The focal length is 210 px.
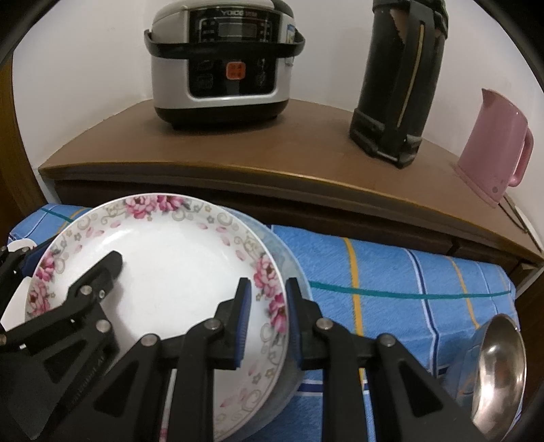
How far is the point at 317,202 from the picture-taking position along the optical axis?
7.62 inches

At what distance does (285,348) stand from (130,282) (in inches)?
4.61

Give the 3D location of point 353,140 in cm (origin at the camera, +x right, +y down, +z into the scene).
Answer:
(13.1, -13.7, 26.9)

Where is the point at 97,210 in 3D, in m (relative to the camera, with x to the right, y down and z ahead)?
(-0.133, -0.017, 0.124)

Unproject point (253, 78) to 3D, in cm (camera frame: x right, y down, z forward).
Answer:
(-1.5, -17.9, 19.3)

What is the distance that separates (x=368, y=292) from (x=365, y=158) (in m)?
0.167

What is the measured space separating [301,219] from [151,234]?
0.144 m

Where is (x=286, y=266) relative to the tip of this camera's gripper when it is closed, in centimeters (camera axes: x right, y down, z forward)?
(1.3, -1.4, 0.9)

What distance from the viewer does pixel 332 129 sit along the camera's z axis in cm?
29.8

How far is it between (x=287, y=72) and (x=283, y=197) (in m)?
0.182

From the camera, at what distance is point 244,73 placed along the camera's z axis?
0.607 feet

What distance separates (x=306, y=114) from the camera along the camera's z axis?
348 millimetres

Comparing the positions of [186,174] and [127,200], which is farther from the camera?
[186,174]

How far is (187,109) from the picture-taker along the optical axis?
20.3 centimetres

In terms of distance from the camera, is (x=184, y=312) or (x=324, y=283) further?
(x=324, y=283)

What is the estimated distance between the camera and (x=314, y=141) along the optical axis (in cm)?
24.5

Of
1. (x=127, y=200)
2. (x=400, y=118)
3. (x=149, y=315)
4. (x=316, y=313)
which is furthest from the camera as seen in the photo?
(x=400, y=118)

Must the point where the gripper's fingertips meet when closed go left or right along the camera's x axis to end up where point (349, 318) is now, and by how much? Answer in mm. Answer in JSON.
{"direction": "right", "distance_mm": 61}

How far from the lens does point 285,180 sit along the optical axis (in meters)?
0.183

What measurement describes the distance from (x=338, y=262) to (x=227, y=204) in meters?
0.122

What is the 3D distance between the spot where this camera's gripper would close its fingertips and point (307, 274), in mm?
45

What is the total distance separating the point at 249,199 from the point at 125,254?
12.8cm

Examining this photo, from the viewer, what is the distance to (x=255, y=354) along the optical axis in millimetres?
100

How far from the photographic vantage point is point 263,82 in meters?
0.202

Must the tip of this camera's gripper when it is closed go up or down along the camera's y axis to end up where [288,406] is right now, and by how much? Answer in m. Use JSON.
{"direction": "down", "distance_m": 0.068}

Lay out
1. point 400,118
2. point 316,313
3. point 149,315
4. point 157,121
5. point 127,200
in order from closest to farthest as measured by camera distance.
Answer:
point 316,313, point 149,315, point 127,200, point 400,118, point 157,121

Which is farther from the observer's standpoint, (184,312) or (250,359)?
(184,312)
